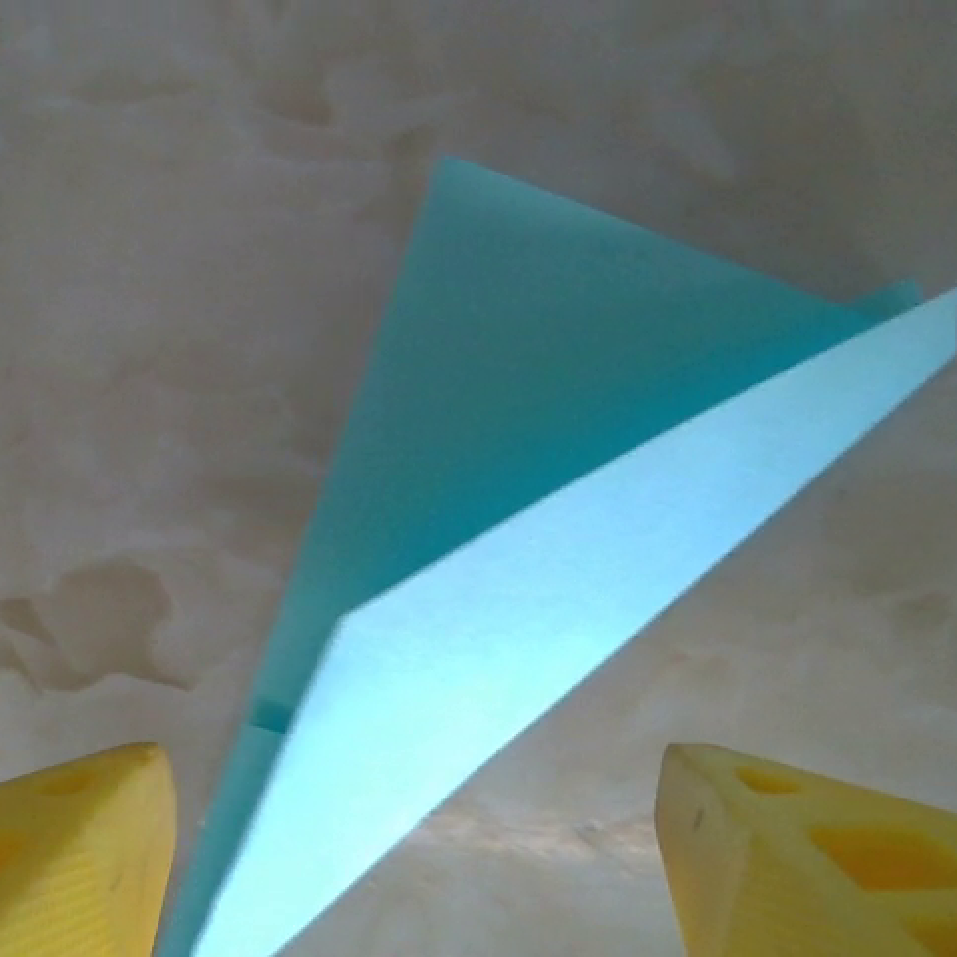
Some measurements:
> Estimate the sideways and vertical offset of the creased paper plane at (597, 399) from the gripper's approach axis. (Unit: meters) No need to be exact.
0.03 meters to the right, 0.03 meters up
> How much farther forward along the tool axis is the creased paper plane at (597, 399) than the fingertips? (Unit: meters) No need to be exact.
0.05 meters
